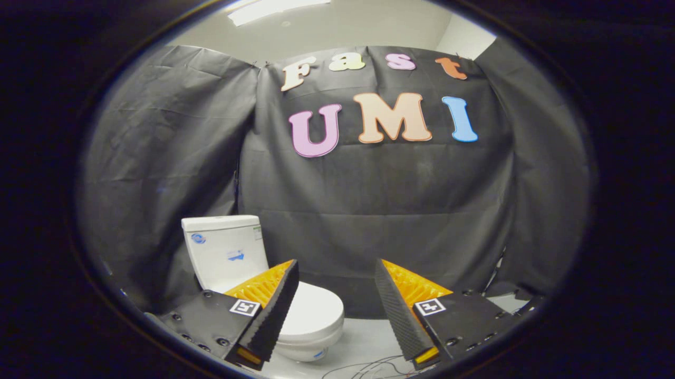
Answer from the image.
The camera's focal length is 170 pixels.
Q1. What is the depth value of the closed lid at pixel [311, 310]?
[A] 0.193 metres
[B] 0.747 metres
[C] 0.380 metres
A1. C

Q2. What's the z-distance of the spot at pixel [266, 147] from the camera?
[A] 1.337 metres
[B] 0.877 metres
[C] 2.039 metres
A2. B

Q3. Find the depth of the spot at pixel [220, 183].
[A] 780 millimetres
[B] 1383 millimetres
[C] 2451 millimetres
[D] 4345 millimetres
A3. A

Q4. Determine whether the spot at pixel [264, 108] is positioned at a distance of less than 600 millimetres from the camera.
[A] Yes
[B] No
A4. B

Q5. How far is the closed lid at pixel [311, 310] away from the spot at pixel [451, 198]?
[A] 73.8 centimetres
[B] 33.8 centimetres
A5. A

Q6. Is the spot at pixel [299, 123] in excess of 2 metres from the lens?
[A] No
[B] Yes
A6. A

